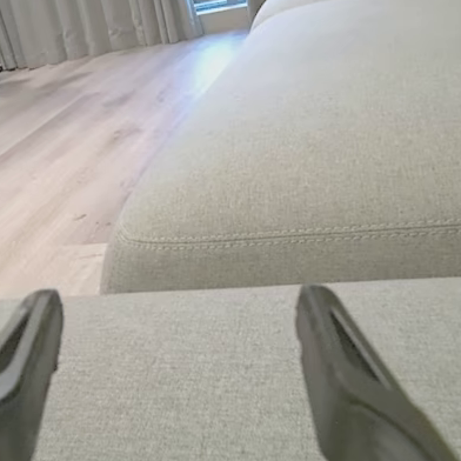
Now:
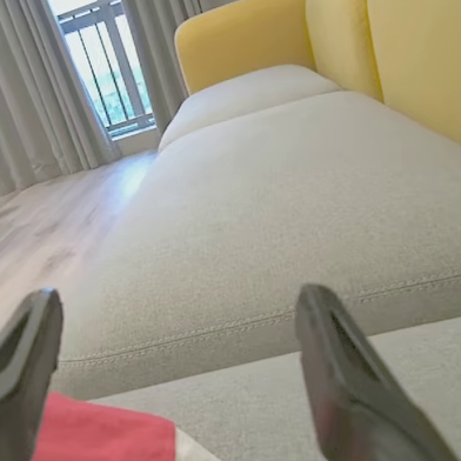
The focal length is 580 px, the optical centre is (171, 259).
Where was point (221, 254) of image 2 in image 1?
[338, 143]
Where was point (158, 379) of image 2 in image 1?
[241, 279]
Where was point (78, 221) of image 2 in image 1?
[150, 97]
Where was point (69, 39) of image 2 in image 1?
out of view
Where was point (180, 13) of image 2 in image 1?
out of view
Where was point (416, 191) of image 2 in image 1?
out of view
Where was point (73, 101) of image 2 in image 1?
out of view
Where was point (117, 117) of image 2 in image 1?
out of view
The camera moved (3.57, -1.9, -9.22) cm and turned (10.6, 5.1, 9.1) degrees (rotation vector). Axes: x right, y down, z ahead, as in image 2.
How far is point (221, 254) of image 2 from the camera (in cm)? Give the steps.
Match in image 1: (338, 143)
Lens distortion: small
Corrected for the turn = (338, 143) rotated by (-10.6, -5.1, -9.1) degrees = (269, 233)
Shift in x = 269 - 221 = 48 px
Pixels from centre = 269 - 171 = 98 px
Depth = (focal length * move right - pixels from centre * move ahead) / shift = (580 * 3.57 - 98 * (-9.22)) / 48 = (2070.6 - (-903.56)) / 48 = 2974.16 / 48 = 62.0 cm
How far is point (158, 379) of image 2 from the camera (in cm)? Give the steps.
Match in image 1: (241, 279)
Lens distortion: small
Corrected for the turn = (241, 279) rotated by (-10.6, -5.1, -9.1) degrees = (201, 380)
Shift in x = 201 - 158 = 43 px
Pixels from centre = 201 - 171 = 30 px
Depth = (focal length * move right - pixels from centre * move ahead) / shift = (580 * 3.57 - 30 * (-9.22)) / 43 = (2070.6 - (-276.6)) / 43 = 2347.2 / 43 = 54.6 cm
